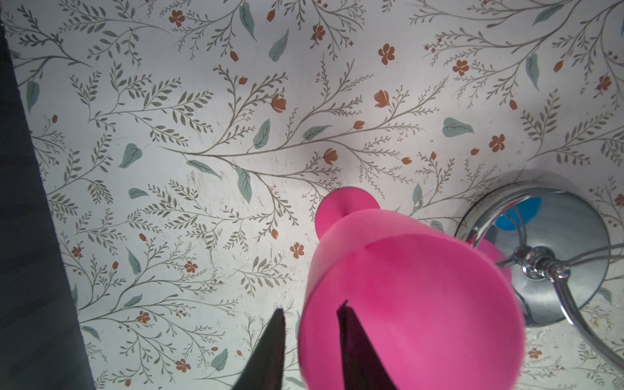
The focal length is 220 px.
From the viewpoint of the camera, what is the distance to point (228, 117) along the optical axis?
9.05 inches

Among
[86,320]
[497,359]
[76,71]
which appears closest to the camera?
[497,359]

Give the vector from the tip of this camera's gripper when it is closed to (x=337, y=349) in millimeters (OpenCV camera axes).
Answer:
(12, 20, 11)

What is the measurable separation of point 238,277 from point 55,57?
0.29 meters

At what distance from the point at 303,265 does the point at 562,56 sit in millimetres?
323

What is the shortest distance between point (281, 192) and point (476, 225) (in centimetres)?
20.2

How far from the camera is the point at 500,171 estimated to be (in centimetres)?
22.8

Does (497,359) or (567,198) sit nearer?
(497,359)

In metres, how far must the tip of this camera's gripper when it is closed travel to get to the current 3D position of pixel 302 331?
0.01

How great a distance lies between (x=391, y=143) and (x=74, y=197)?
0.36m

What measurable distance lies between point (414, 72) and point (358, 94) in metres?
0.06

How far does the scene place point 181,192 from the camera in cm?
24.3

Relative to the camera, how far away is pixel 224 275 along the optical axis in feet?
0.84

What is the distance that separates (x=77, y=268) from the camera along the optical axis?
10.33 inches

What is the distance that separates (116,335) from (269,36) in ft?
1.24

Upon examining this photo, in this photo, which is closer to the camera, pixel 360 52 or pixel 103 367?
pixel 360 52

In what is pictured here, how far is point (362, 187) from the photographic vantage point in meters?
0.23

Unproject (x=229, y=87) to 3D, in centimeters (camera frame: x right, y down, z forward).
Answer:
(-8.4, -10.4, 22.5)

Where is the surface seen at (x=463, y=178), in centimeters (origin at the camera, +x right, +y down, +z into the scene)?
(16.0, -1.6, 23.0)

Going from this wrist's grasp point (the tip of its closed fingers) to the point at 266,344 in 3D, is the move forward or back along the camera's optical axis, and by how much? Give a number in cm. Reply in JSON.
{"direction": "back", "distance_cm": 2.2}

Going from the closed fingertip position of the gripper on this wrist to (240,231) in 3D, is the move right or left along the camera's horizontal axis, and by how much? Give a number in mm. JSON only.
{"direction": "left", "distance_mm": 81}

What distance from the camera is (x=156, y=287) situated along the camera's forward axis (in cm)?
26.2

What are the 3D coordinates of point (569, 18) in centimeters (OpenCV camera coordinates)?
(24.2, -15.6, 20.5)

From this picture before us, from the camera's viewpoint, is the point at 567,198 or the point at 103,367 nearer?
the point at 567,198

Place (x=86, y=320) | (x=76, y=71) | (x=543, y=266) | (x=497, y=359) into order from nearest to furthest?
(x=497, y=359), (x=543, y=266), (x=76, y=71), (x=86, y=320)

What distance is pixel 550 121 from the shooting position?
21.9cm

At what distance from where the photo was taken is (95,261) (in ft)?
0.85
